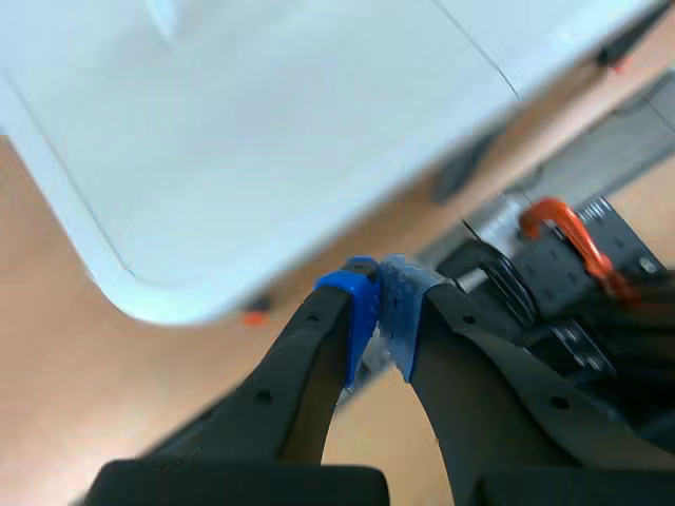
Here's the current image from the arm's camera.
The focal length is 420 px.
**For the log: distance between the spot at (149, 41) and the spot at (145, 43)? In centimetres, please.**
Around 0.3 cm.

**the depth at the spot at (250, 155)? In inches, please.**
Around 10.3 in.

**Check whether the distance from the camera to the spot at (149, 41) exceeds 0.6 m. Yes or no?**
No.

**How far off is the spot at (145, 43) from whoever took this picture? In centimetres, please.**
Around 28.0 cm.

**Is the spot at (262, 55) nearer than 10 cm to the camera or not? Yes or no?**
No.

